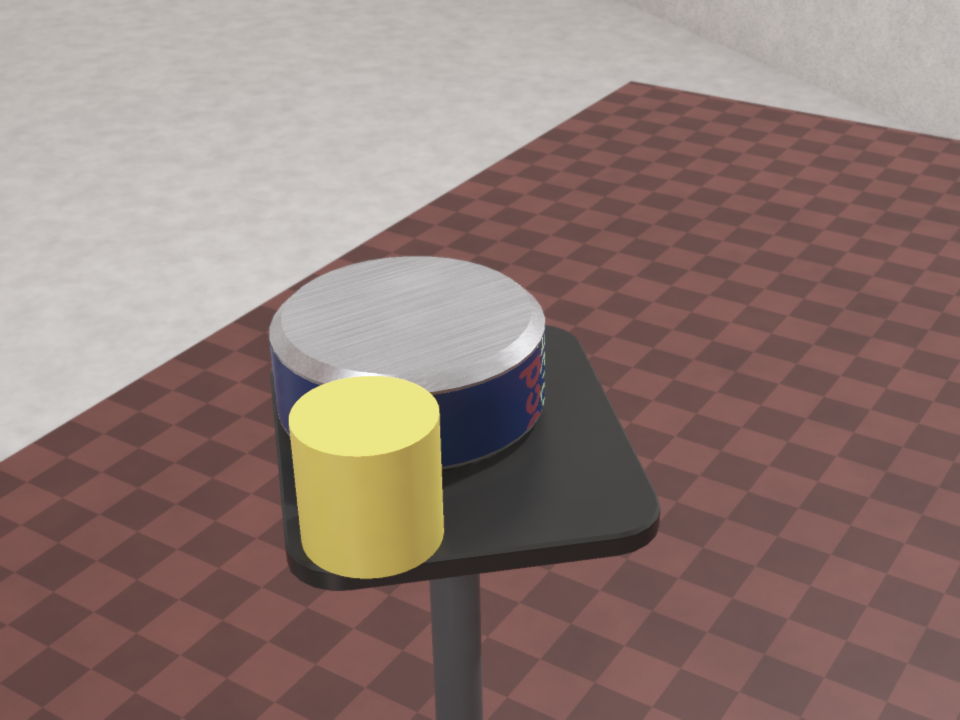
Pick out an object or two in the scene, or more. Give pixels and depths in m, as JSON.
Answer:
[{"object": "cylinder", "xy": [368, 475], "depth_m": 0.341}]

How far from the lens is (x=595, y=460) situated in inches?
15.88

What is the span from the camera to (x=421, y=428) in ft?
1.14

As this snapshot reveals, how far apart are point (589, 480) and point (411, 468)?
7.0cm

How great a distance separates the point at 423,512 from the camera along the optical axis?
0.35m

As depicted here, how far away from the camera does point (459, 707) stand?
1.534 feet

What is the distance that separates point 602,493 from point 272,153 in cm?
301.5

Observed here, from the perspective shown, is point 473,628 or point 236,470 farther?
point 236,470

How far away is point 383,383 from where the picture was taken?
36.8 centimetres

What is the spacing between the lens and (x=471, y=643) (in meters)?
0.46

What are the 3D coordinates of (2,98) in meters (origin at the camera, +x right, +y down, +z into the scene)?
(-1.312, -0.719, 3.696)

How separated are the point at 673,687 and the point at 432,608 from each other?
0.21 metres

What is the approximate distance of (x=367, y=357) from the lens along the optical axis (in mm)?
389

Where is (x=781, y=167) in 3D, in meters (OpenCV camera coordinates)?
(0.258, -0.165, 1.152)

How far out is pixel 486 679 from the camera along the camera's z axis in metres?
0.62

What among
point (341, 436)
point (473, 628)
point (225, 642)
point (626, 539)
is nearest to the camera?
point (341, 436)

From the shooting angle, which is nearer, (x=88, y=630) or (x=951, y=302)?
(x=88, y=630)

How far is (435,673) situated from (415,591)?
8.34 inches
